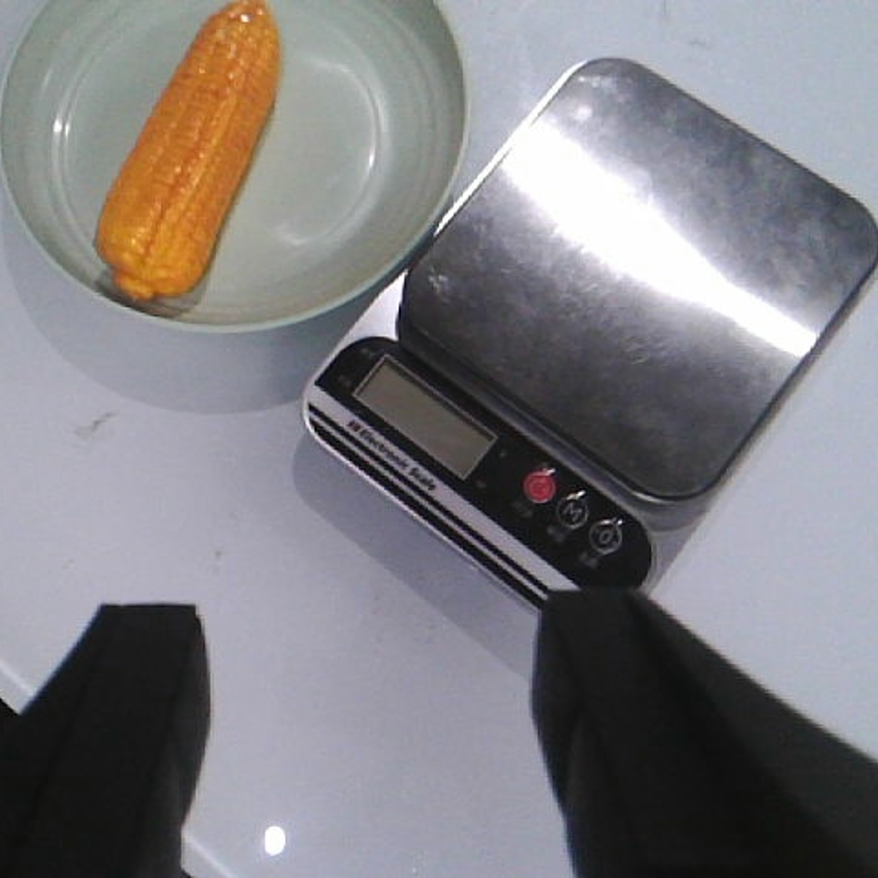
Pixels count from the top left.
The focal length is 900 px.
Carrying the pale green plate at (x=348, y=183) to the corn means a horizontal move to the left in the frame.
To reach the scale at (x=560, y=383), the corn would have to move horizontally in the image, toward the right.
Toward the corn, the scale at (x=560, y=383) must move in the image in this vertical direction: up.
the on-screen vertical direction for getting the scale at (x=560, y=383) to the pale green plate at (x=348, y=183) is up
